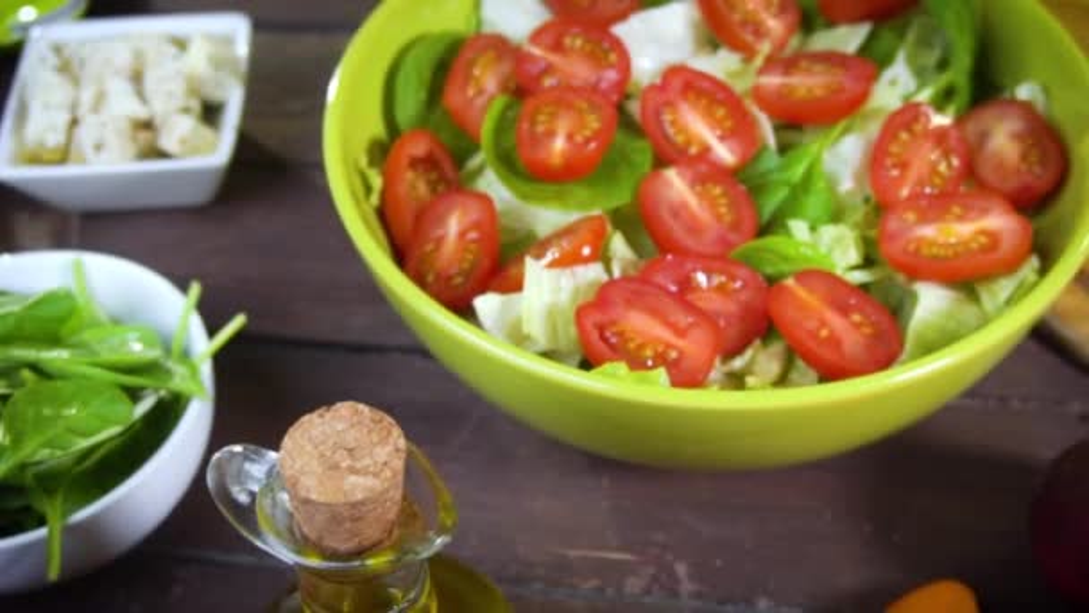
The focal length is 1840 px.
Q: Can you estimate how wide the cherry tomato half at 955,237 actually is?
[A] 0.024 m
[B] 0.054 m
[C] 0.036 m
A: A
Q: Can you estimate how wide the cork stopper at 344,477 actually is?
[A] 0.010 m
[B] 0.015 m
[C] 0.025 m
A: C
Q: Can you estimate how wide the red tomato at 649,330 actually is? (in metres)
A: 0.022 m
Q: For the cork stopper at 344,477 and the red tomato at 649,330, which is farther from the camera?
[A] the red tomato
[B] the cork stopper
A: A
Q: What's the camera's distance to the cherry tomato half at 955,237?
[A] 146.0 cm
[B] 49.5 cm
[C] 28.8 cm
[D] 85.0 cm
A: B
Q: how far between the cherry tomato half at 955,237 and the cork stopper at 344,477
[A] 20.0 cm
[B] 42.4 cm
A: A
